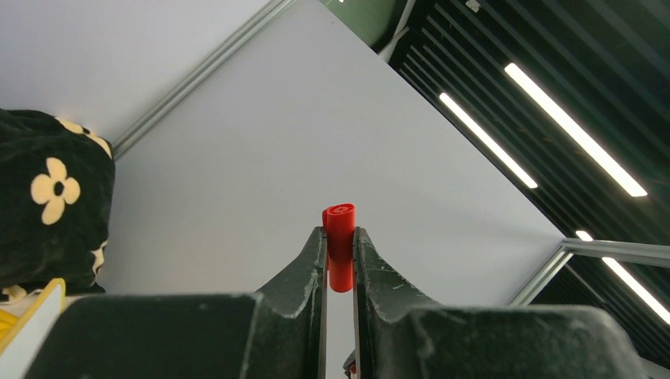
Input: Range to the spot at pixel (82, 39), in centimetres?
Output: The camera is 61 centimetres from the spot at pixel (82, 39).
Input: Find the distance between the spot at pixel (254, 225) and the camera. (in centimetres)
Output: The depth is 89 centimetres.
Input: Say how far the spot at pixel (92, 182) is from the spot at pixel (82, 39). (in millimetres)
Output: Straight line: 264 millimetres.
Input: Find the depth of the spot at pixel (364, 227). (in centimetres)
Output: The depth is 90 centimetres.
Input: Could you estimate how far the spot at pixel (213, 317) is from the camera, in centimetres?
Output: About 3 centimetres.
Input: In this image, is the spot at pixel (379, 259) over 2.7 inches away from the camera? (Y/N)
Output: Y.
